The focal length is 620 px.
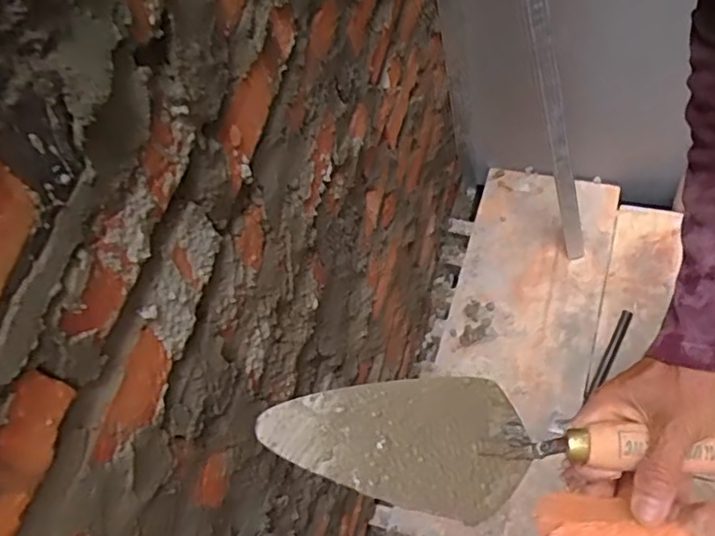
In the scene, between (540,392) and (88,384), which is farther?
(540,392)

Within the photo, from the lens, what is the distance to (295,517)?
715mm

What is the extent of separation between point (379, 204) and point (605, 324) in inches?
22.60

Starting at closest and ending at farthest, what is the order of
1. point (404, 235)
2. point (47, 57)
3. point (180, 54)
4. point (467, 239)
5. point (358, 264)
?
point (47, 57) → point (180, 54) → point (358, 264) → point (404, 235) → point (467, 239)

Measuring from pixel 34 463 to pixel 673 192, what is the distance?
127.9 centimetres

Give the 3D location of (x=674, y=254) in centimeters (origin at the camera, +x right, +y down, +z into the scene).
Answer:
(65.7, -2.9, 119.1)

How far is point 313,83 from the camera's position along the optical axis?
0.62 meters

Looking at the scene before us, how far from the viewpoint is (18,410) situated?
329 millimetres

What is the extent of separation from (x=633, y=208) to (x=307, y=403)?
1.09 metres

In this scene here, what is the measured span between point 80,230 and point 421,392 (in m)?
0.21

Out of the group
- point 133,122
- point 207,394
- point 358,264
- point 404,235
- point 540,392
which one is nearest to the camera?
point 133,122

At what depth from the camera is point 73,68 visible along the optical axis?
331mm

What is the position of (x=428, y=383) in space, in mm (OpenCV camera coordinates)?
(49, 78, 410)

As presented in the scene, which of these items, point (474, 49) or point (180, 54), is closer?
point (180, 54)

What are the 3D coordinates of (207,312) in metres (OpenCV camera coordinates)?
(-0.105, 0.035, 0.487)

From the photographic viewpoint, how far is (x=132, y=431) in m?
0.41

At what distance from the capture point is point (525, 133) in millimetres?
1377

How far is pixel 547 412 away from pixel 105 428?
90.9cm

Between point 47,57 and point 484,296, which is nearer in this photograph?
point 47,57

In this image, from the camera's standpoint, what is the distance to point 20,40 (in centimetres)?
31.0

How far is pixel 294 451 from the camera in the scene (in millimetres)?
378

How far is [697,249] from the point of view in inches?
13.93
